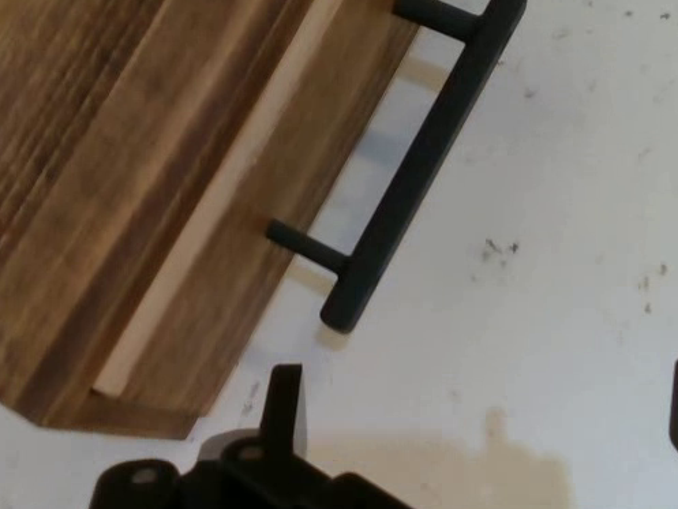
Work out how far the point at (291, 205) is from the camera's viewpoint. 39.3 cm
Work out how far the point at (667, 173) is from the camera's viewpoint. 41.6 cm
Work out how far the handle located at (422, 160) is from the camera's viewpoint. 36.8 cm
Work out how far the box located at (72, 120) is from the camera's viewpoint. 32.9 cm
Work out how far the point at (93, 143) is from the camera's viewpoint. 32.5 cm
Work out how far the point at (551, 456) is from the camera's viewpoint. 39.2 cm
